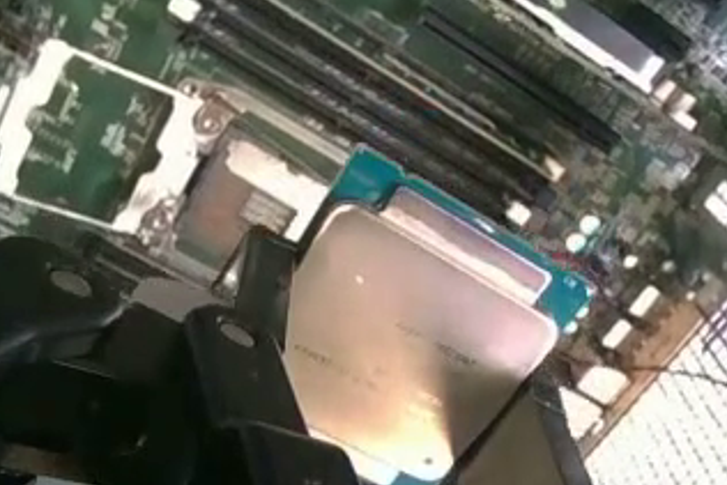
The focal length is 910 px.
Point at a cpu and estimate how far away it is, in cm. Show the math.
Pixel: (406, 348)
Endpoints: (298, 268), (506, 398)
Span in pixels = sqrt((506 - 298)^2 + (398 - 268)^2) = 245 px
Actual span: about 3.9 cm
Depth = focal length * actual span / span in pixels = 910 * 3.9 / 245 = 14.5 cm
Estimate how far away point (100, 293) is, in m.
0.107
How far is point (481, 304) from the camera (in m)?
0.137
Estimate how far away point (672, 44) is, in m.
0.335
